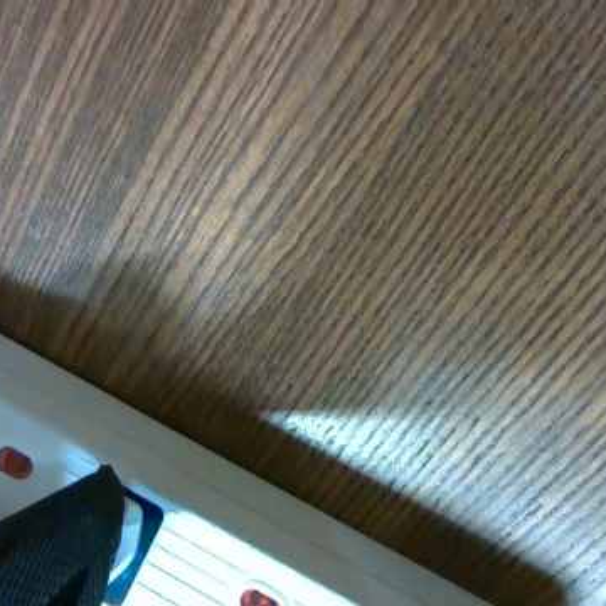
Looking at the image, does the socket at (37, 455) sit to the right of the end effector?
no
